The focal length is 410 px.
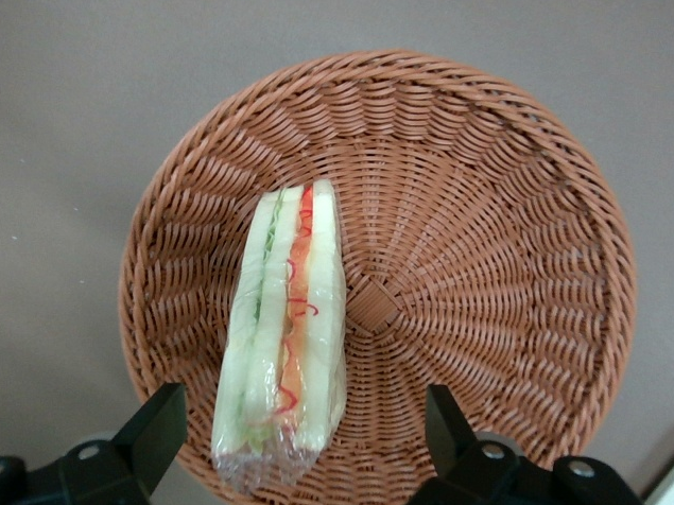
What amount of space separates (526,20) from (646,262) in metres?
0.183

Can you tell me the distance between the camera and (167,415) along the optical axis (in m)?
0.133

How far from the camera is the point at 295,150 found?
0.845 ft

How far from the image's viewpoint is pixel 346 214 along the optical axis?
0.864ft

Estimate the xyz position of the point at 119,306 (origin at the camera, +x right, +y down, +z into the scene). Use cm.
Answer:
(-12.5, 3.1, 23.6)

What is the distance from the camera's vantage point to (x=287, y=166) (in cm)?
26.3

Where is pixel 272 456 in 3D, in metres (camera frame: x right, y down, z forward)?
(-0.027, 0.084, 0.167)

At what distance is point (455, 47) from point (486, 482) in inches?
10.09

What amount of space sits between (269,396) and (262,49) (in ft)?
0.701

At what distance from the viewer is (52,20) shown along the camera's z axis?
0.865 feet

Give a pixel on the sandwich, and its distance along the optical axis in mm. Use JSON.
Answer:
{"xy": [284, 338], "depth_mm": 184}

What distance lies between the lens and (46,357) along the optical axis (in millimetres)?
296

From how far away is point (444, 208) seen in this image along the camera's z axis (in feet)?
0.866

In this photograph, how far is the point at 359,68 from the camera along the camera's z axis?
8.42 inches

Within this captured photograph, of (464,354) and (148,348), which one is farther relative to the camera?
(464,354)

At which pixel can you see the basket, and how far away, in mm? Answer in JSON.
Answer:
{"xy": [497, 264], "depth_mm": 265}

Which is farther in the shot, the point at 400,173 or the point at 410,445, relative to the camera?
the point at 410,445

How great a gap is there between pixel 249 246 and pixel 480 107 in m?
0.144

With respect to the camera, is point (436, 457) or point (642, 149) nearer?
point (436, 457)
